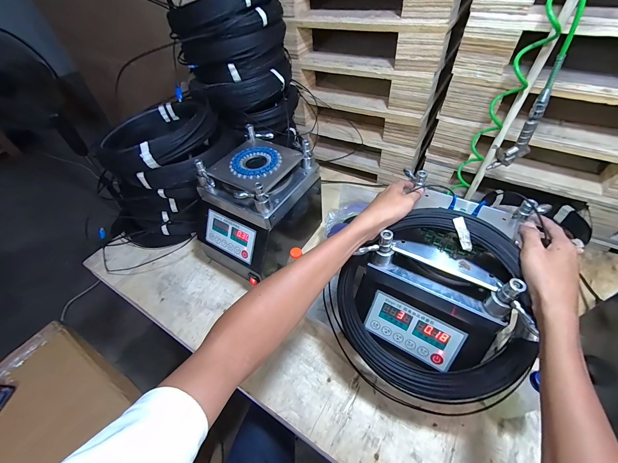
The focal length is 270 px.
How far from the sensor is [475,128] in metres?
0.77

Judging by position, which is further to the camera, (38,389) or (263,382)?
(38,389)

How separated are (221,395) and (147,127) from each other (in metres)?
0.85

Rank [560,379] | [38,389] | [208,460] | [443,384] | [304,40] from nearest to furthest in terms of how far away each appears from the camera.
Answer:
1. [560,379]
2. [443,384]
3. [38,389]
4. [304,40]
5. [208,460]

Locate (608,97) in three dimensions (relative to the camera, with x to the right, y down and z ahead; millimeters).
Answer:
(668, -299, 591)

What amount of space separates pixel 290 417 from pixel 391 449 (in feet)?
0.63

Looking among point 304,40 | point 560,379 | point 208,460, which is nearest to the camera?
point 560,379

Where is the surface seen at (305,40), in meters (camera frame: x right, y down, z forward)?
(-0.012, -0.674, 0.933)

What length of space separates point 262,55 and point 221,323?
0.75 m

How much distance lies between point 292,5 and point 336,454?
1160 millimetres

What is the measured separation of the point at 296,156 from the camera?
2.080 feet

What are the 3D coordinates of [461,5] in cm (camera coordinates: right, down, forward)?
(40.8, -60.4, 70.9)

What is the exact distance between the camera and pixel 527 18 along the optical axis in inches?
22.88

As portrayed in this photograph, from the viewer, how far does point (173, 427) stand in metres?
0.22

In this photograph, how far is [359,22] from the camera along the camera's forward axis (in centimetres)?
75.6

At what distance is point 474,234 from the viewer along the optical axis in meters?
0.38

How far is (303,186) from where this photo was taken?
2.115 feet

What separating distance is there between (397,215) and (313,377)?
0.39 m

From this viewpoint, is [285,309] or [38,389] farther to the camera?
[38,389]

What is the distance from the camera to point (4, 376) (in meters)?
0.72

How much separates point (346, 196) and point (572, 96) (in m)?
0.58

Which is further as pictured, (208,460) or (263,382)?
(208,460)

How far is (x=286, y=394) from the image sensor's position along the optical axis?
21.29 inches
